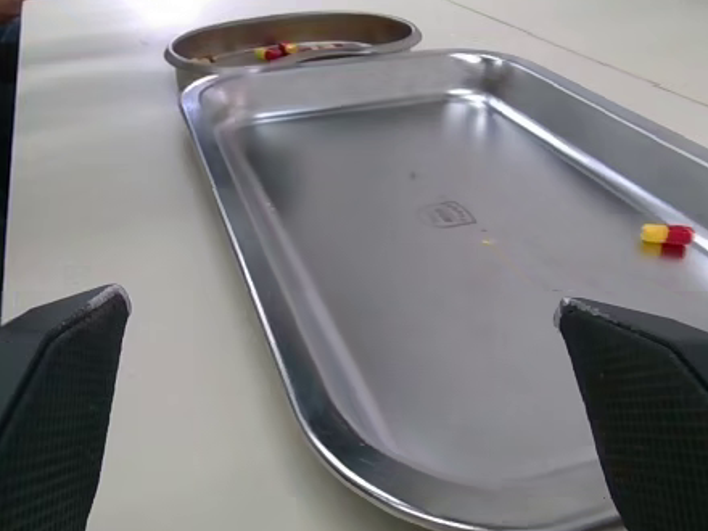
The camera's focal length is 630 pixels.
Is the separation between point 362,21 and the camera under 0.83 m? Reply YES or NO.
YES

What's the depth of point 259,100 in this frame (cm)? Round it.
38 cm

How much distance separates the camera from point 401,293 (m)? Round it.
0.24 m

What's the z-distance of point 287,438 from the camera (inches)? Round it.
7 in

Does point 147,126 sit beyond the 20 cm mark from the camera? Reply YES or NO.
YES

